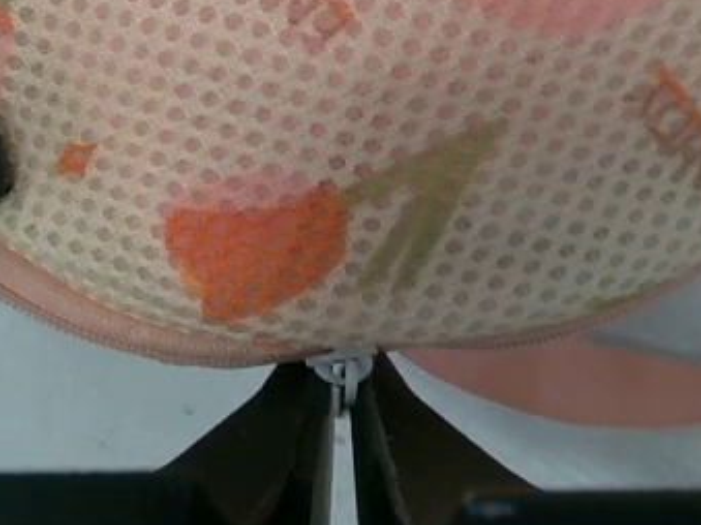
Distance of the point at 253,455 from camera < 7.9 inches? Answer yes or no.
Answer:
Yes.
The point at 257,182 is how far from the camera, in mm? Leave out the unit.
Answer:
101
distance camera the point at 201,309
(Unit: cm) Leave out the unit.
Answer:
10.7
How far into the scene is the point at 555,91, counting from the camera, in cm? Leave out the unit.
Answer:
9.7
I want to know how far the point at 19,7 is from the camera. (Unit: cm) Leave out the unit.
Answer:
10.1
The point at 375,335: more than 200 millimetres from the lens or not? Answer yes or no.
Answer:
No.
